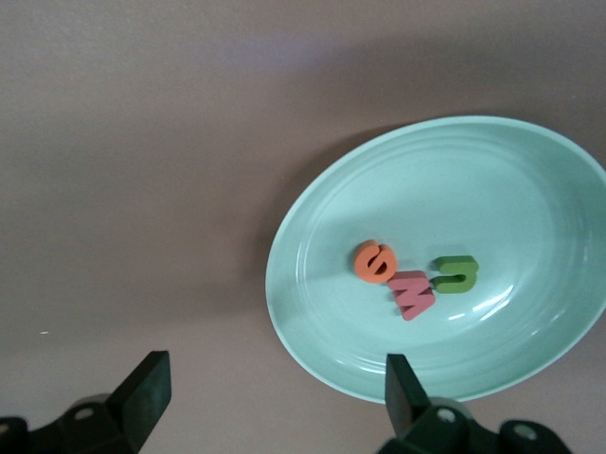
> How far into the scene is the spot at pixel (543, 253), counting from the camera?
around 0.217 m
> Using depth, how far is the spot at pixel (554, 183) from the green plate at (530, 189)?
around 0.011 m
